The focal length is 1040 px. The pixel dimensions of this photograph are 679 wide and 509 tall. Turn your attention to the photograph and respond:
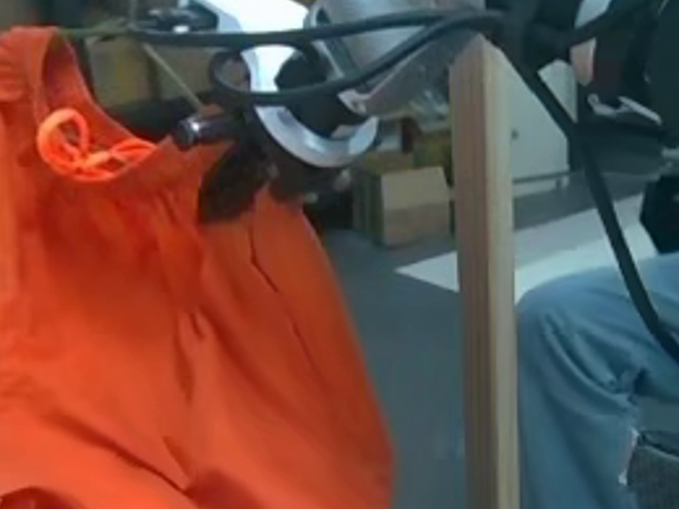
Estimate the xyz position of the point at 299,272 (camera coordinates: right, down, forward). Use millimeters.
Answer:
(-22, 10, 547)

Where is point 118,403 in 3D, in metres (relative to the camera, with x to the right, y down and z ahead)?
(-0.110, 0.074, 0.504)

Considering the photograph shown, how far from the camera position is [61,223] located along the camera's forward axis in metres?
0.513

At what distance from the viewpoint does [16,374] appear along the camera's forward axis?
487 millimetres

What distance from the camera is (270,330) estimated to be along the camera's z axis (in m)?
0.544

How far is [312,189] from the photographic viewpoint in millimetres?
497

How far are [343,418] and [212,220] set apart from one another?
0.130 meters

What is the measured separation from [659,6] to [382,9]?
123mm

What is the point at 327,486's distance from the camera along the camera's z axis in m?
0.543

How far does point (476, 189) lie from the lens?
2.053 ft

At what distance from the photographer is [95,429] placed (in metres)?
0.484

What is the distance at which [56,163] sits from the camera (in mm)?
485

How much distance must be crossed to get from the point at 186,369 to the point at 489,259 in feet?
0.709

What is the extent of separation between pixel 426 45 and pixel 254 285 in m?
0.181

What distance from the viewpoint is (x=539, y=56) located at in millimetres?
375

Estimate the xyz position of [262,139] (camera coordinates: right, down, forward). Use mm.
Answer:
(-36, -51, 477)
